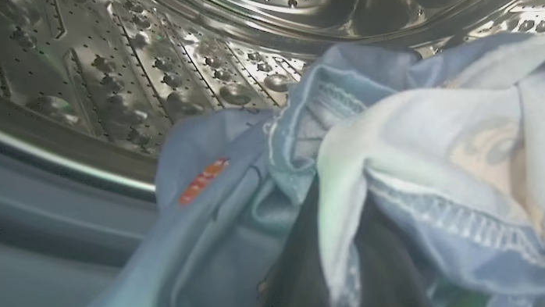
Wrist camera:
<question>The point at <486, 1> and the point at <315, 28>: which one is nearer to the camera? Use a full sentence.</question>
<answer>Looking at the point at <486, 1> and the point at <315, 28>, what sits nearer the lens is the point at <486, 1>.</answer>
<question>Estimate how far from the lens the point at <10, 177> is. (in cm) Use a full sentence.</question>
<answer>The point at <10, 177> has a depth from the camera of 14.6cm.</answer>
<question>Tell me if the point at <53, 144> is farther away than the point at <412, 14>.</question>
<answer>No</answer>
<question>Next, the distance between the point at <57, 42> and the point at <65, 219>. (in cm) Use a full sentence.</question>
<answer>Measured in 3D, the distance from the point at <57, 42> to the point at <65, 219> is 19.6cm.</answer>
<question>Depth to the point at <57, 42>, please. (in cm) Use a full sentence.</question>
<answer>Seen from the camera, the point at <57, 42> lies at a depth of 29.5cm.</answer>
